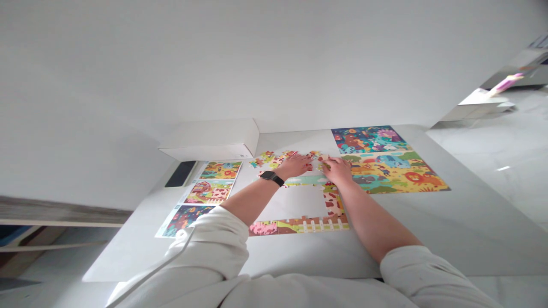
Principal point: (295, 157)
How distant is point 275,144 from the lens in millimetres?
680

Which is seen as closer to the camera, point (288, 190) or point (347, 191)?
point (347, 191)

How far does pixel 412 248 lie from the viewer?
0.29 metres

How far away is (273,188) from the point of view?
40.0 cm

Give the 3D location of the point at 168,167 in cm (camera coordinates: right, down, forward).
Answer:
(-57.3, 5.8, 61.0)

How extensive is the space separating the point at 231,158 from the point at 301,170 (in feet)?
1.14

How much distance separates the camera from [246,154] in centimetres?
61.1

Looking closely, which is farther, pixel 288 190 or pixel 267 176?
pixel 288 190

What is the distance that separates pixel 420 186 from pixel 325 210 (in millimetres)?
363

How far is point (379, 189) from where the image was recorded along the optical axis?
472 millimetres

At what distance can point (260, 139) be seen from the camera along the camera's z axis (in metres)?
0.71

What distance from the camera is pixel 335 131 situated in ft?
2.36

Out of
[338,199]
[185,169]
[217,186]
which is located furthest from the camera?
[185,169]

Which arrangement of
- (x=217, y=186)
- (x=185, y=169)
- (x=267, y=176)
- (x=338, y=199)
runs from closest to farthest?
1. (x=267, y=176)
2. (x=338, y=199)
3. (x=217, y=186)
4. (x=185, y=169)

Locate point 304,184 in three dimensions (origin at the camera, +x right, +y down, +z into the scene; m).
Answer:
(0.039, 0.131, 0.508)

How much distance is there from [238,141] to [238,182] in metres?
0.27

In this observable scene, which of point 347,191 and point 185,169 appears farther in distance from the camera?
point 185,169

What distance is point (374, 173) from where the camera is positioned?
523mm

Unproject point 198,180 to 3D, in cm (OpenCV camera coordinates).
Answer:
(-39.8, 12.5, 56.1)

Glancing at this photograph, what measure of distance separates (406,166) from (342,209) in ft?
1.19

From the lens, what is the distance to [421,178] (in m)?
0.50

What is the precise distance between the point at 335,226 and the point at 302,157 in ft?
1.04

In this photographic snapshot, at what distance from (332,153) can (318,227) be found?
38.1cm
